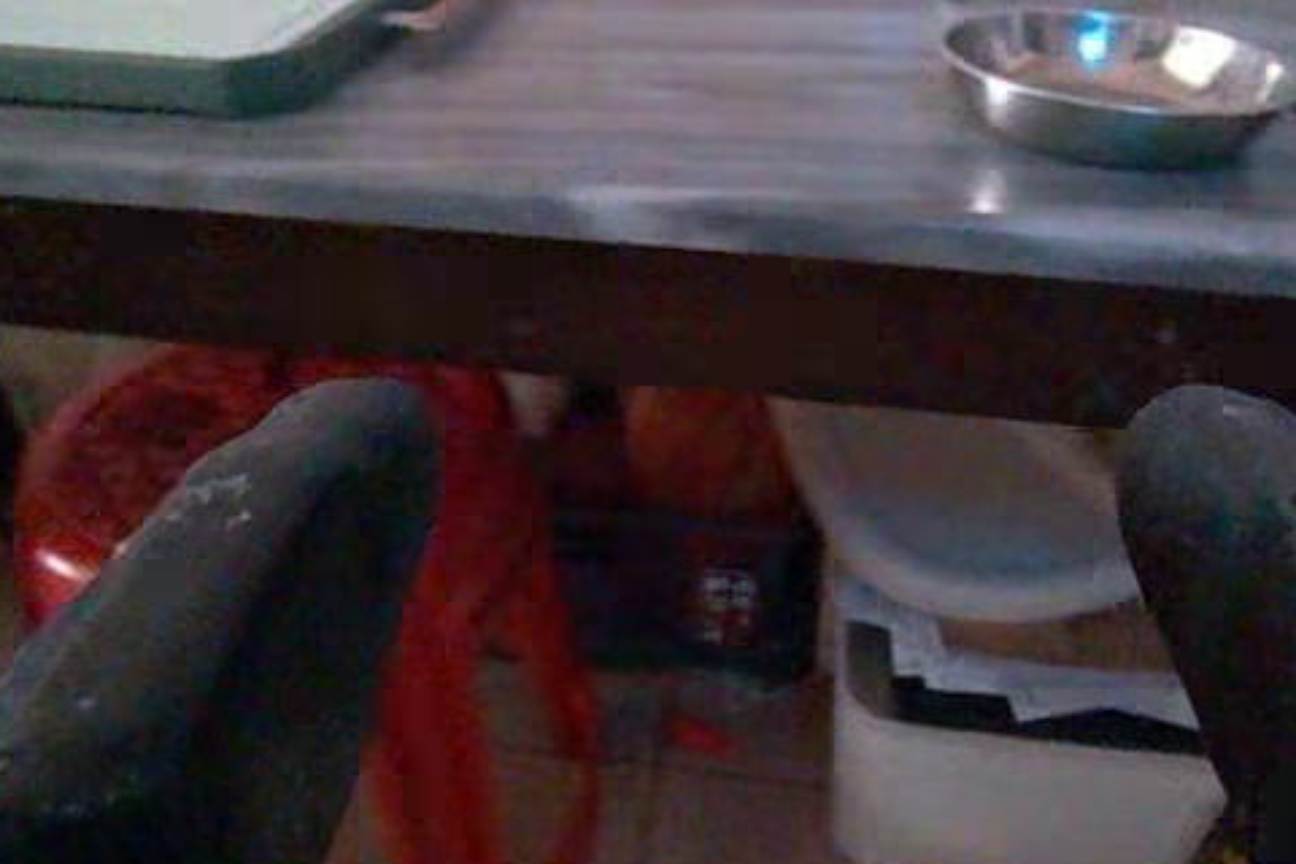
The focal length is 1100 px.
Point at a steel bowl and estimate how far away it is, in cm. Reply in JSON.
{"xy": [1116, 63], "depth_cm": 46.3}
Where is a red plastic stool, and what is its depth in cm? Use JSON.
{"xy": [120, 441], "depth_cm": 62.8}
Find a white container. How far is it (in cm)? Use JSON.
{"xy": [930, 803], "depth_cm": 83.5}
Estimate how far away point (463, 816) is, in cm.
64.9
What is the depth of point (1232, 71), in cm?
44.7
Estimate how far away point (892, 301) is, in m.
0.370
